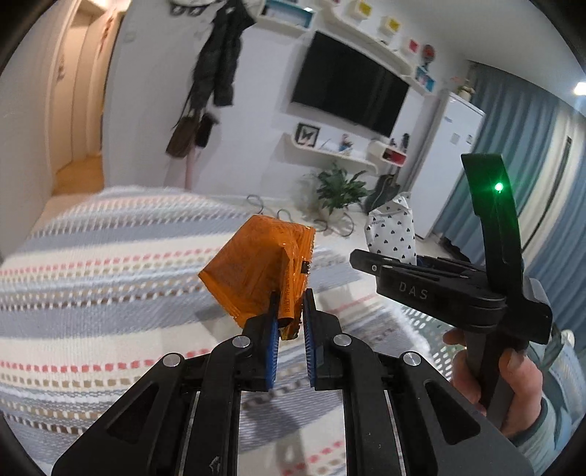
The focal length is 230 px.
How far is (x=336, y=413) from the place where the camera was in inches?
6.30

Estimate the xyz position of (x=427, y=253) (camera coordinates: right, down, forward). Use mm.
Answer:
(1464, 119, 2152)

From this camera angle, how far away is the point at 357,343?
73 mm

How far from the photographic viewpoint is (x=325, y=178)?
5.908 ft

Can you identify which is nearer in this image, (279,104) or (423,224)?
(279,104)

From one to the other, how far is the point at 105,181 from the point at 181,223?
166.1 cm

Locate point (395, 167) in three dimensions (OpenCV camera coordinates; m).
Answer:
(1.144, -0.839, 2.242)

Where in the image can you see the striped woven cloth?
[92,286]

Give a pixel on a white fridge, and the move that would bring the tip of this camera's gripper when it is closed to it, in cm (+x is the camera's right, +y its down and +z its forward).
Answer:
(453, 157), offset (171.7, -93.8, 170.0)

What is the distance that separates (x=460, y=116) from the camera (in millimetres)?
1597

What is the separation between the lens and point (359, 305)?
11.23 inches

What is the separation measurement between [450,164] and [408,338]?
2429mm

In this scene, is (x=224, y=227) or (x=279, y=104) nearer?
(x=224, y=227)

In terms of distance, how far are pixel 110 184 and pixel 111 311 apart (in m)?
1.747

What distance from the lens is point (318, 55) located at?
3.968 ft

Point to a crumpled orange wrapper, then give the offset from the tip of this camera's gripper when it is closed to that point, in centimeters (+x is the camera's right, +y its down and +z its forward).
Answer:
(262, 267), offset (-1.8, -2.0, 0.1)

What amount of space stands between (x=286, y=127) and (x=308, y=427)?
1795 mm

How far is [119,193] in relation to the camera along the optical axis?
0.988 feet

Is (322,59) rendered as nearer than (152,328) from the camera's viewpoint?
No

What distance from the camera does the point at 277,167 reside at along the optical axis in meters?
1.795
